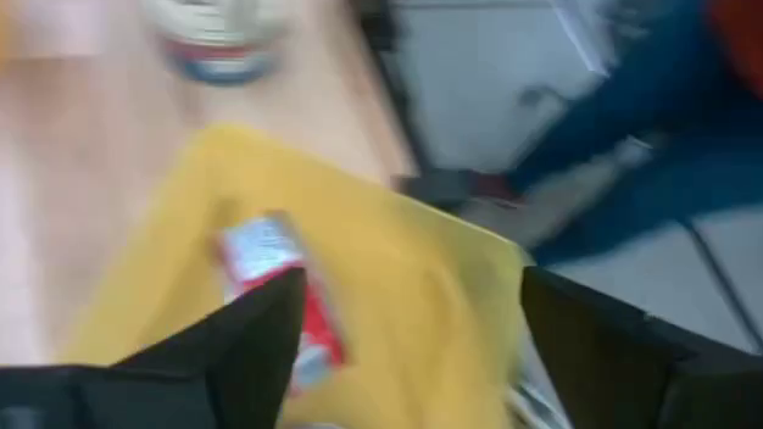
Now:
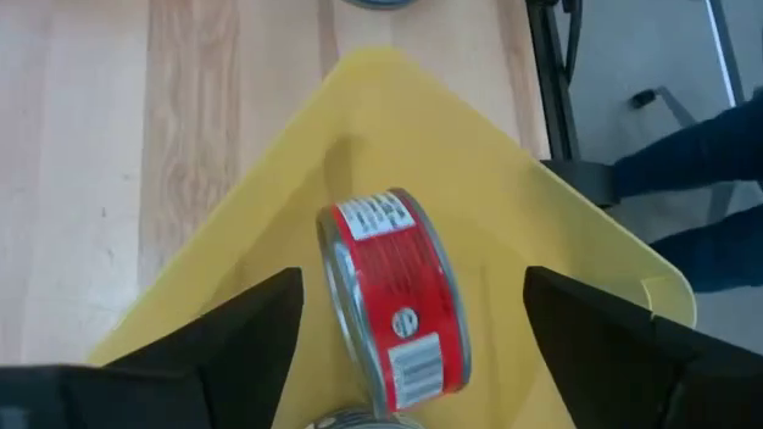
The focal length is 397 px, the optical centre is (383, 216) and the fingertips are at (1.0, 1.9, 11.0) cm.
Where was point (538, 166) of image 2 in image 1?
[390, 193]
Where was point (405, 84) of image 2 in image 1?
[252, 148]
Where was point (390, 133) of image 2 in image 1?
[258, 188]
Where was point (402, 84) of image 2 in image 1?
[250, 149]
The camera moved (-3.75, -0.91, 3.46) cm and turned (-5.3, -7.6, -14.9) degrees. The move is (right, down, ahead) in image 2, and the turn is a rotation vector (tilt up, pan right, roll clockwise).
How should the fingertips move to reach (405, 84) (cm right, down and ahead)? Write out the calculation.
In image 1: (252, 148)
Lens distortion: small
Without the rotation = (252, 148) rotated by (5.3, 7.6, 14.9) degrees = (332, 88)
Disparity in x = 332 − 405 = -73 px
Pixels from centre = 332 − 383 = -51 px
Depth = (focal length × move right − pixels from centre × move ahead) / disparity = (397 × (-3.75) − (-51) × 3.46) / (-73) = (-1488.75 − (-176.46)) / (-73) = -1312.29 / (-73) = 18.0 cm
Right of the camera = (x − centre x) × depth / focal length = (405 − 383) × 18.0 / 397 = 1.0 cm
Down from the camera = (y − centre y) × depth / focal length = (84 − 216) × 18.0 / 397 = -6.0 cm
From the fingertips = (right, down, depth) − fingertips = (1.0, -6.0, 18.0) − (1.0, 1.9, 11.0) = (0.0, -7.9, 7.0) cm
Between the fingers? no
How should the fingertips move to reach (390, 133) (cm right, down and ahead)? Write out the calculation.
In image 1: (258, 188)
Lens distortion: small
Without the rotation = (258, 188) rotated by (5.3, 7.6, 14.9) degrees = (328, 128)
Disparity in x = 328 − 390 = -62 px
Pixels from centre = 328 − 383 = -55 px
Depth = (focal length × move right − pixels from centre × move ahead) / disparity = (397 × (-3.75) − (-55) × 3.46) / (-62) = (-1488.75 − (-190.3)) / (-62) = -1298.45 / (-62) = 20.9 cm
Right of the camera = (x − centre x) × depth / focal length = (390 − 383) × 20.9 / 397 = 0.4 cm
Down from the camera = (y − centre y) × depth / focal length = (133 − 216) × 20.9 / 397 = -4.4 cm
From the fingertips = (right, down, depth) − fingertips = (0.4, -4.4, 20.9) − (1.0, 1.9, 11.0) = (-0.6, -6.3, 9.9) cm
Between the fingers? no
